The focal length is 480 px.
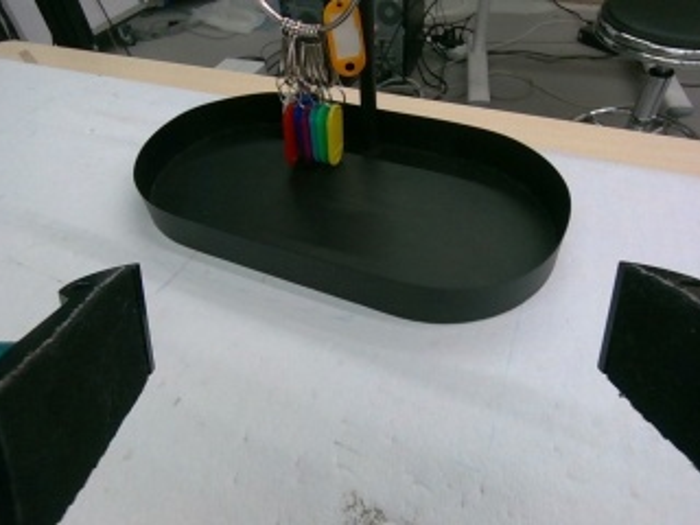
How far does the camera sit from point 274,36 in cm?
216.5

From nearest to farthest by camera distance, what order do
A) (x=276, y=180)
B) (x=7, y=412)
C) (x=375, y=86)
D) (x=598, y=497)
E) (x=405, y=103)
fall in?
(x=7, y=412) → (x=598, y=497) → (x=375, y=86) → (x=276, y=180) → (x=405, y=103)

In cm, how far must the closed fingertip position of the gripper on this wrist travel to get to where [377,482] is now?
13.0

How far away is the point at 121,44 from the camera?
220.5cm

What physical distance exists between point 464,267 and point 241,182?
0.18 metres

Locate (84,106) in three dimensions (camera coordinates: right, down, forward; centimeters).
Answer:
(-26.5, -15.6, 45.6)

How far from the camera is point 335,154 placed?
35.7 centimetres

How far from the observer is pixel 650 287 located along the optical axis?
0.09 metres

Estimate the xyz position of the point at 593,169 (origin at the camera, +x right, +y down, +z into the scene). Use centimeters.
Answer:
(17.5, -6.7, 35.0)

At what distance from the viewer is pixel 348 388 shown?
0.786 feet

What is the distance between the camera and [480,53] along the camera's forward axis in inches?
69.08

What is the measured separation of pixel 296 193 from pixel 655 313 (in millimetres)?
280

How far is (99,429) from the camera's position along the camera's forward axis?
72mm

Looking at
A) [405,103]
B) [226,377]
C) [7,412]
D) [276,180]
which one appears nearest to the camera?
[7,412]

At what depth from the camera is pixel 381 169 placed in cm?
35.7

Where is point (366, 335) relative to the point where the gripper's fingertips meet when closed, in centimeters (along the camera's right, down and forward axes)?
(0.6, 3.2, 14.8)

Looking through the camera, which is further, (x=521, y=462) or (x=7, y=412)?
(x=521, y=462)

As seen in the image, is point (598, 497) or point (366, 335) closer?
point (598, 497)

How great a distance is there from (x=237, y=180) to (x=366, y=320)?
16.1cm

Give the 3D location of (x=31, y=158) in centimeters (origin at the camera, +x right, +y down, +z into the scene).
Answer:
(-27.9, -9.1, 39.8)

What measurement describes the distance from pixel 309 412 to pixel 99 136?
1.096ft

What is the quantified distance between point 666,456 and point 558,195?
153 mm

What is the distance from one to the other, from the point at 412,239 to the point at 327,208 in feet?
0.21

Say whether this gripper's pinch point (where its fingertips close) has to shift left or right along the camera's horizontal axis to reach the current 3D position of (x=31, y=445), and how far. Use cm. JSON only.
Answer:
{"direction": "left", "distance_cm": 4.2}

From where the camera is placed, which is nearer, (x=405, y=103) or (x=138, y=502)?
(x=138, y=502)

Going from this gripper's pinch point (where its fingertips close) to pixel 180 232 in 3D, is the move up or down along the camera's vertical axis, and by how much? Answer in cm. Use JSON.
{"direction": "up", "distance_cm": 2.8}

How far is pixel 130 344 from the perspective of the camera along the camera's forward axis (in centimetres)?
8.1
